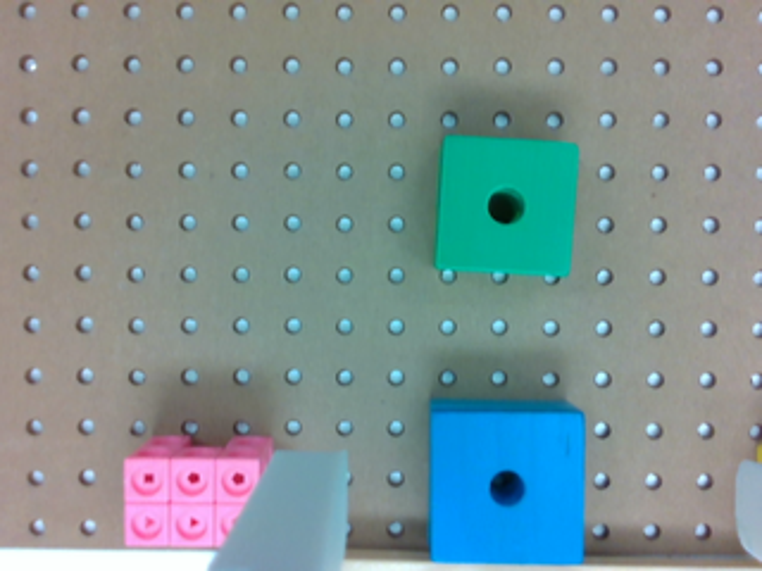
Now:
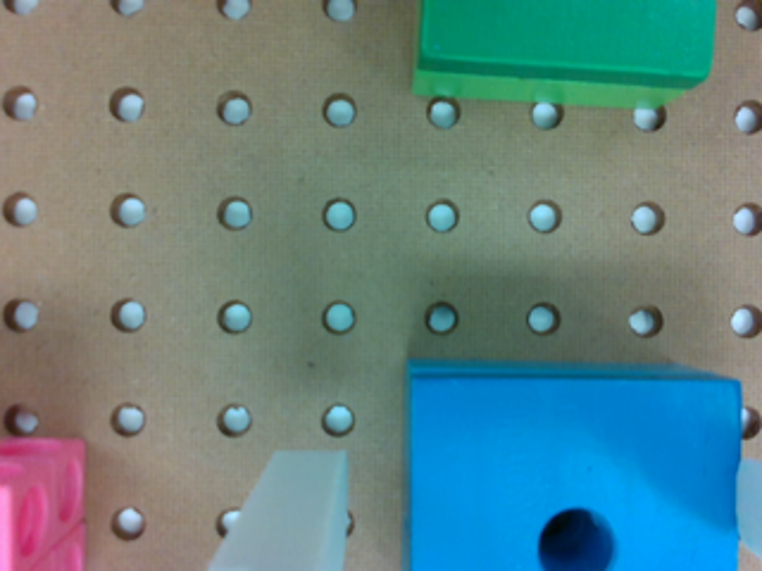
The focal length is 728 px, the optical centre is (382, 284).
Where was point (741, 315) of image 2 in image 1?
[601, 375]
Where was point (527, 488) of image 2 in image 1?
[484, 462]
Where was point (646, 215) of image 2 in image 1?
[551, 325]
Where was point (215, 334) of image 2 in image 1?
[335, 386]
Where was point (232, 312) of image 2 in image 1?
[342, 374]
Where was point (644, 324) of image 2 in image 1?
[550, 380]
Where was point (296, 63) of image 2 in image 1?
[374, 252]
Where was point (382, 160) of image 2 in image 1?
[417, 299]
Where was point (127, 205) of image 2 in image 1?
[292, 322]
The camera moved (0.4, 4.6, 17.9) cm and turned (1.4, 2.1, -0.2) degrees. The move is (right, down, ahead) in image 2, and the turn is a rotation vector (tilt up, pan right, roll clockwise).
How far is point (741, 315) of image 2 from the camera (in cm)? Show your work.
Same point in image 1: (601, 375)
Lens distortion: small
With the camera's turn undone = (601, 375) rotated by (-1.4, -2.1, 0.2) degrees = (573, 393)
Disparity in x = 573 - 741 = -168 px
Pixels from centre = 573 - 382 = 191 px
Depth = (focal length · move right - pixels from centre · move ahead) / disparity = (728 · 0.4 - 191 · 17.9) / (-168) = (291.2 - 3418.9) / (-168) = -3127.7 / (-168) = 18.6 cm
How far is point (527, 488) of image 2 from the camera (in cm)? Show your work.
Same point in image 1: (484, 462)
Lens distortion: small
With the camera's turn undone = (484, 462) rotated by (-1.4, -2.1, 0.2) degrees = (457, 480)
Disparity in x = 457 - 527 = -70 px
Pixels from centre = 457 - 382 = 75 px
Depth = (focal length · move right - pixels from centre · move ahead) / disparity = (728 · 0.4 - 75 · 17.9) / (-70) = (291.2 - 1342.5) / (-70) = -1051.3 / (-70) = 15.0 cm
